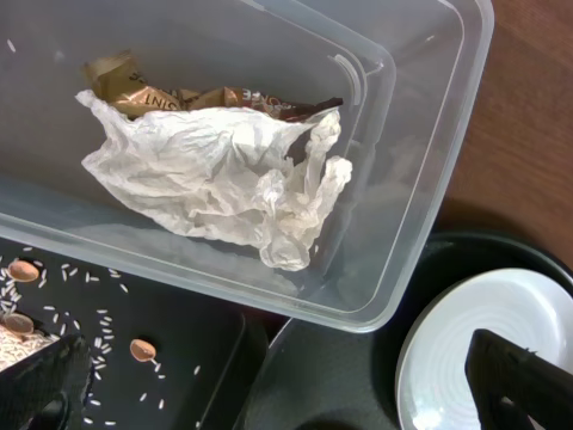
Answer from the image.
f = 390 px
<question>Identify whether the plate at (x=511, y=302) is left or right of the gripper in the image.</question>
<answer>right</answer>
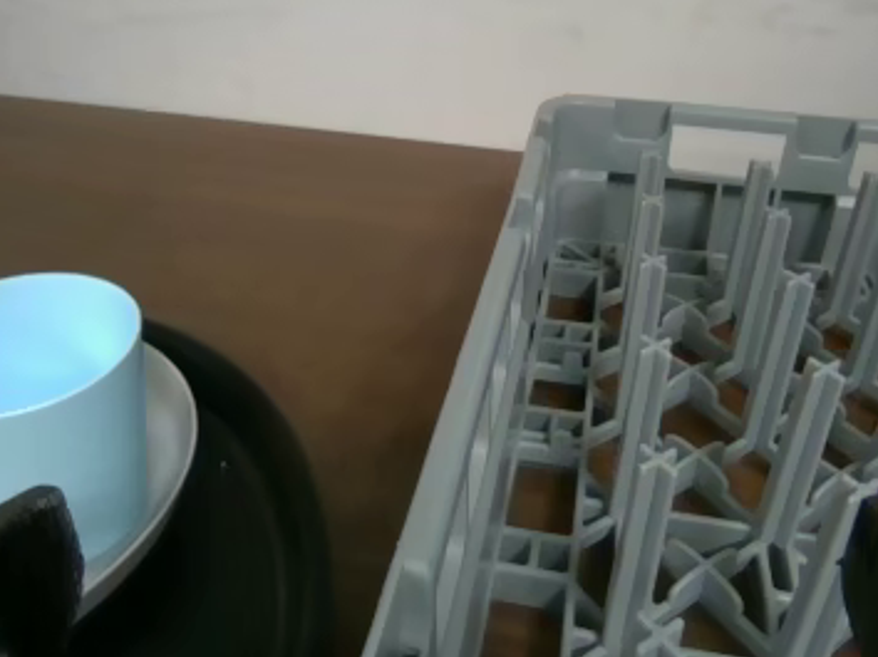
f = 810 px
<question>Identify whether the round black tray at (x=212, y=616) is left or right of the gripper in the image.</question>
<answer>left</answer>
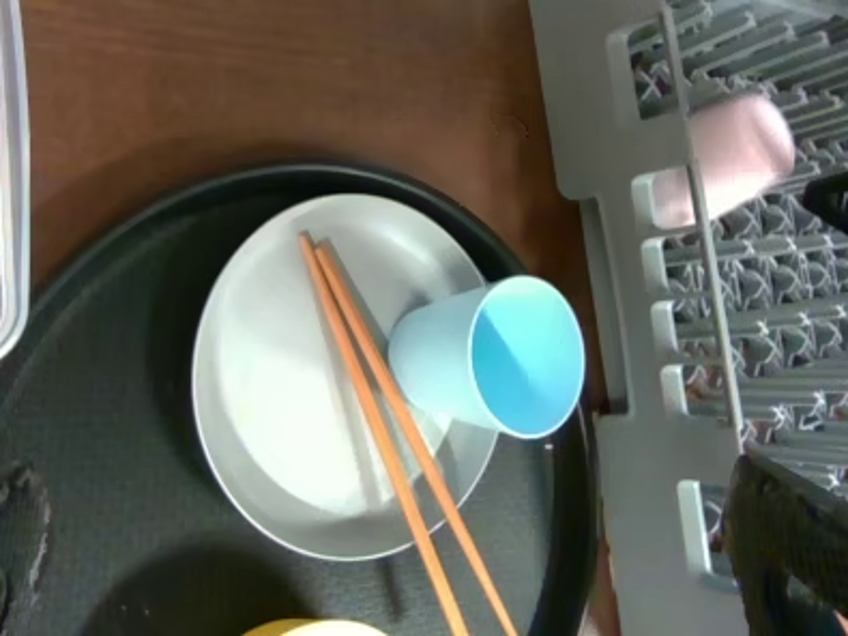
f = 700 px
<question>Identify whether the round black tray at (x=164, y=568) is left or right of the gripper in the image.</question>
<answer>left</answer>
